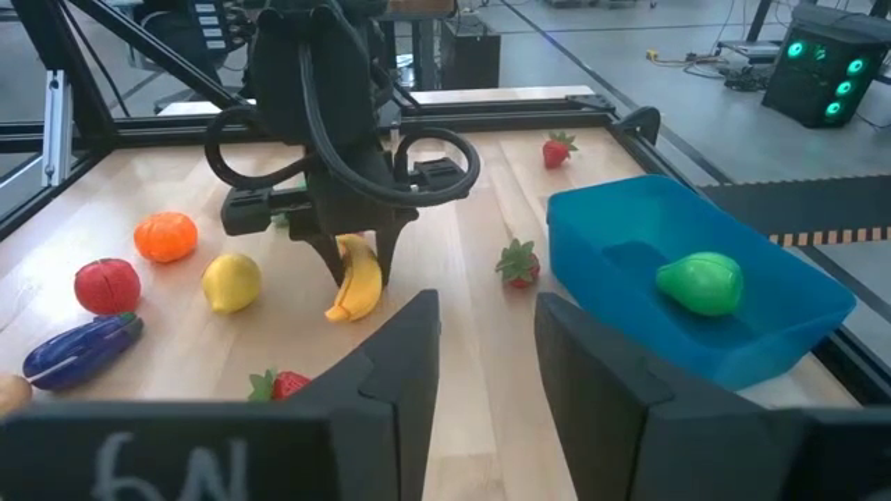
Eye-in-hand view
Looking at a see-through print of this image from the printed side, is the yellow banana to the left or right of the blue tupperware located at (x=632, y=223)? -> left
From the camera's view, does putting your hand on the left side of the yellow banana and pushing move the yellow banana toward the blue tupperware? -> yes
